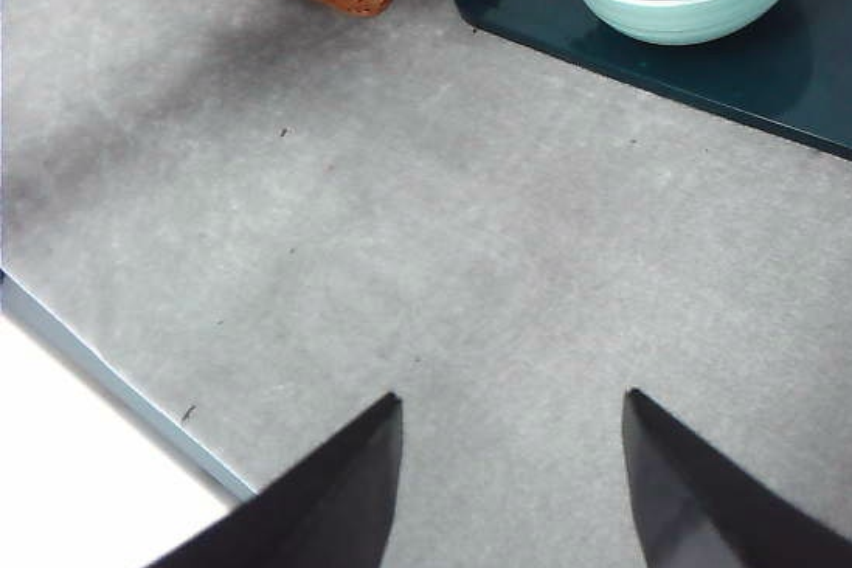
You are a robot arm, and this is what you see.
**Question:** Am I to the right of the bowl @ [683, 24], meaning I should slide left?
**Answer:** No

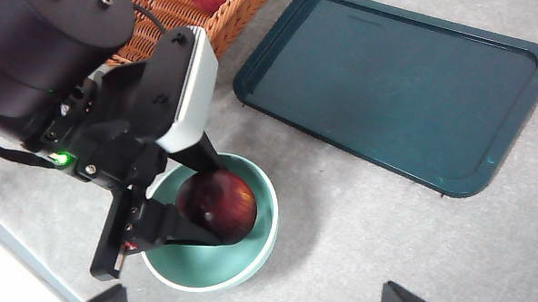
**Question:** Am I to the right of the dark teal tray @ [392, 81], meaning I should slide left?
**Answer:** No

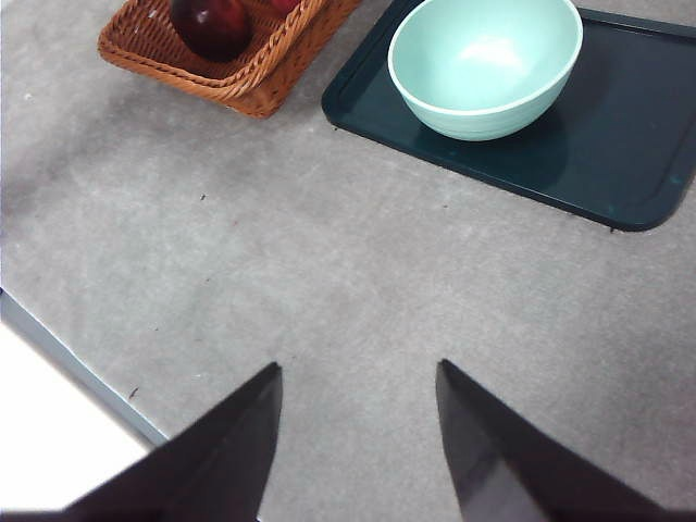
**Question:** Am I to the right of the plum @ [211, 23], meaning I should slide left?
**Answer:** Yes

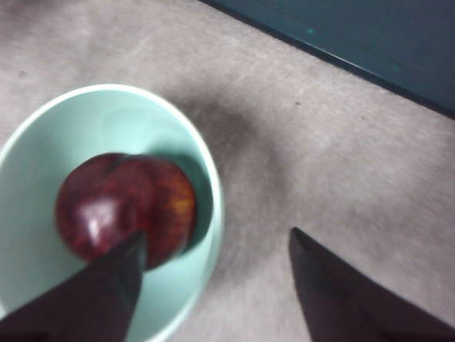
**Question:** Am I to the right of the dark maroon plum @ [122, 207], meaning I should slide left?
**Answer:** Yes

